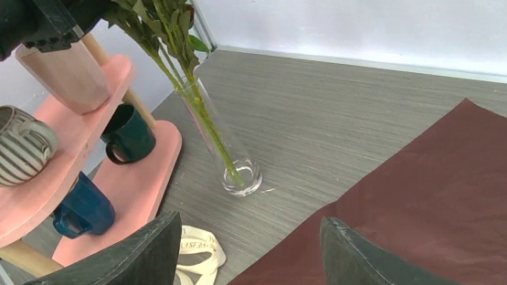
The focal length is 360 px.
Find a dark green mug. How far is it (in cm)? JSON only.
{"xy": [129, 138], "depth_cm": 65.9}
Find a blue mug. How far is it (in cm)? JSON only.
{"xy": [86, 211], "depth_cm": 55.8}
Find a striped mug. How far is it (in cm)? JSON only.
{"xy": [7, 145], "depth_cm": 42.6}
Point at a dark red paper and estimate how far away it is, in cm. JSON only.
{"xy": [456, 204], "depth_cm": 45.5}
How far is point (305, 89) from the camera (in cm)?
71.4
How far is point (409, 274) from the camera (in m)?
0.085
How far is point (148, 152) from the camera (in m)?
0.704
